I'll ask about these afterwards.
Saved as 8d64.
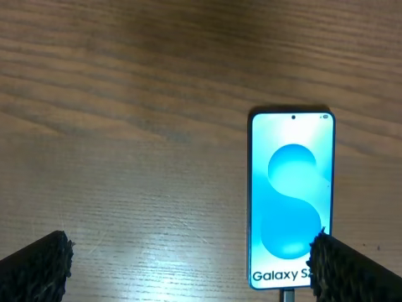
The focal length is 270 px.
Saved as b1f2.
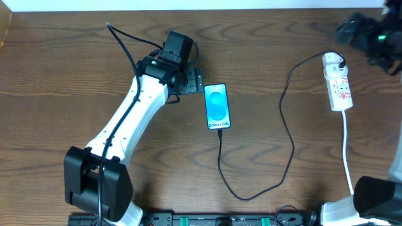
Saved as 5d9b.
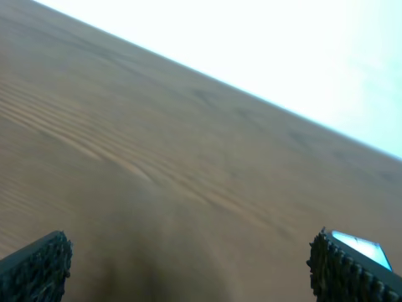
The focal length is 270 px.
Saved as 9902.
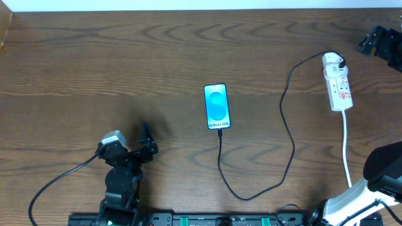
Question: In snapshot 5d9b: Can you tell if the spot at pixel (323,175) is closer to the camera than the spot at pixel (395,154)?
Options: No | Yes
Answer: Yes

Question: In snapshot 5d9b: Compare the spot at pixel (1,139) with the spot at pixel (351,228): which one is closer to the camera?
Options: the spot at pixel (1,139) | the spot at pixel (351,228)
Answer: the spot at pixel (1,139)

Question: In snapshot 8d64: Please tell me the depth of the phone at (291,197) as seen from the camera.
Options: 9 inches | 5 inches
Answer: 9 inches

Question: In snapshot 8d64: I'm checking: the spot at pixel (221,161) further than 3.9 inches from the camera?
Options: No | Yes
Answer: Yes

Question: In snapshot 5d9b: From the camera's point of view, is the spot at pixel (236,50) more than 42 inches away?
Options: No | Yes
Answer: No

